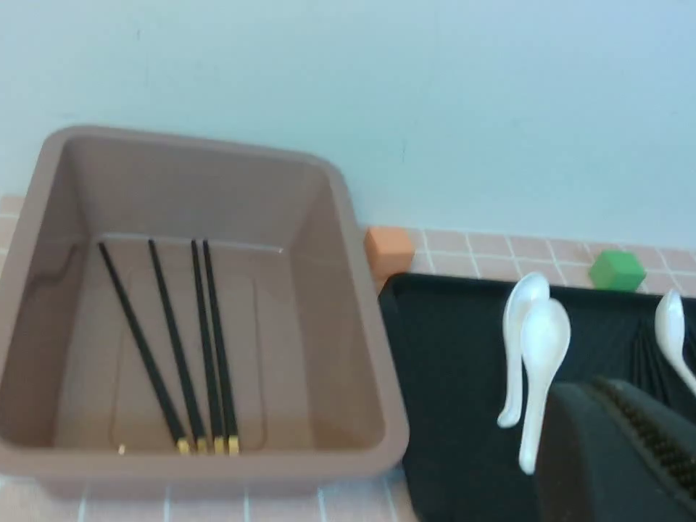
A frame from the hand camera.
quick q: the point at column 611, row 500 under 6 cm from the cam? no
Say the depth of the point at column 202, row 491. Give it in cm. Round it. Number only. 38
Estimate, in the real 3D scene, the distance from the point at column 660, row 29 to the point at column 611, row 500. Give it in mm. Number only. 546
